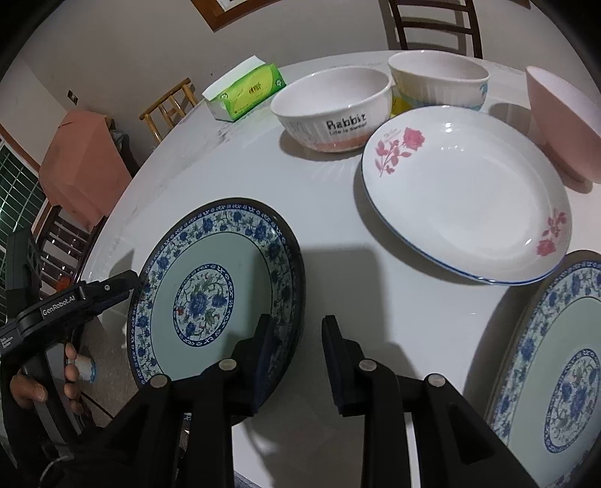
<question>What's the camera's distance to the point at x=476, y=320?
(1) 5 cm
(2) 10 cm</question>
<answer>2</answer>
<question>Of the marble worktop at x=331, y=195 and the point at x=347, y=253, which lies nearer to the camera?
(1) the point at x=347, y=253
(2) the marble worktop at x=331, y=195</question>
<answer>1</answer>
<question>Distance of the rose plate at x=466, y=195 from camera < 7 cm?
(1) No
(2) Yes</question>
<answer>1</answer>
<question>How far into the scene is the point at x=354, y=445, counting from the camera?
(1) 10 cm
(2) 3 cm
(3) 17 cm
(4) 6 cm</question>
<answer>1</answer>
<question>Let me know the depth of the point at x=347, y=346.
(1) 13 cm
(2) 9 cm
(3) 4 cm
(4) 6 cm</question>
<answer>2</answer>
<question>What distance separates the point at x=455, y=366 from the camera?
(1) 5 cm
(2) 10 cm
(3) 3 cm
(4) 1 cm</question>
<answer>2</answer>
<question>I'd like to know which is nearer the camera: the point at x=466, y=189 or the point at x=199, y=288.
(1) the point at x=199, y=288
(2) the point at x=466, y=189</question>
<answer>2</answer>
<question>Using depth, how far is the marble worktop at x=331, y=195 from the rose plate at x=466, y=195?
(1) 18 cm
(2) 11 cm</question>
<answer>2</answer>
